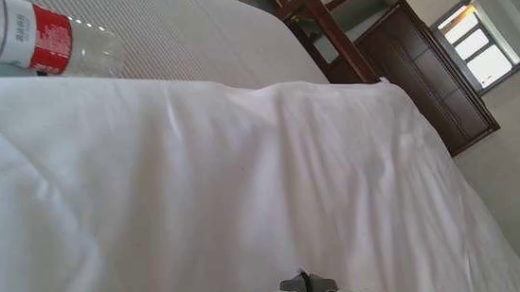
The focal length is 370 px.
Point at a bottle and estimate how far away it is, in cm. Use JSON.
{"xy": [26, 35], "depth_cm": 34.6}
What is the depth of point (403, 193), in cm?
58.8
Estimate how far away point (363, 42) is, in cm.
282.5
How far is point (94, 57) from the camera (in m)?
0.41
